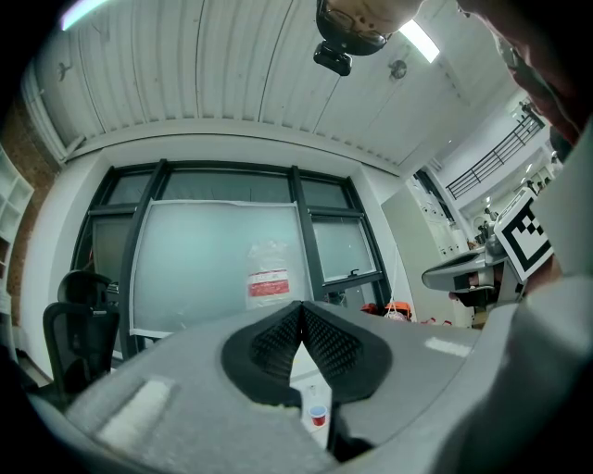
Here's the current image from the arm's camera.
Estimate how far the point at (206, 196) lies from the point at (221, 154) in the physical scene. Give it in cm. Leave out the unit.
54.3
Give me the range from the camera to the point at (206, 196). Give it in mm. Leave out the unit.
1357
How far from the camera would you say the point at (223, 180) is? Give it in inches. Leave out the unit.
59.7
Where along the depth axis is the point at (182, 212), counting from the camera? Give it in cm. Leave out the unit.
112.7
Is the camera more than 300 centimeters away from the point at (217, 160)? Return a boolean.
false
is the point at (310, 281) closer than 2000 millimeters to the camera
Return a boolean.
true
